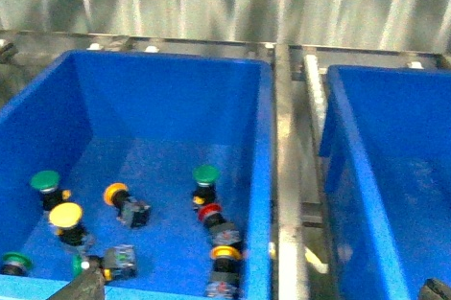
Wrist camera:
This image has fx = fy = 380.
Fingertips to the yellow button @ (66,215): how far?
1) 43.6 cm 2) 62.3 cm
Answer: 1)
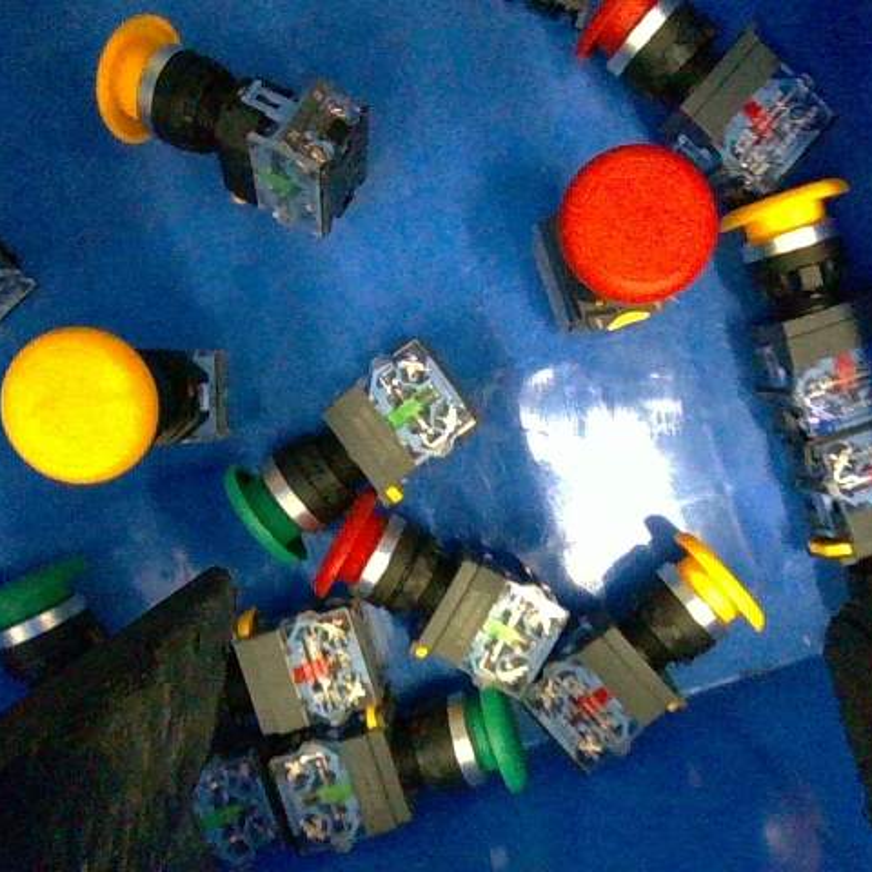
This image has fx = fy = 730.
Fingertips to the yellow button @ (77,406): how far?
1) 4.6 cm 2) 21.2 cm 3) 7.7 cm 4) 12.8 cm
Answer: 4)
